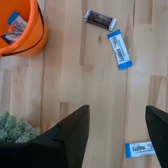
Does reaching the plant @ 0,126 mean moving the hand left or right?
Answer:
Left.
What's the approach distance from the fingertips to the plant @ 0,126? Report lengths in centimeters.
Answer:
15.1 centimeters.
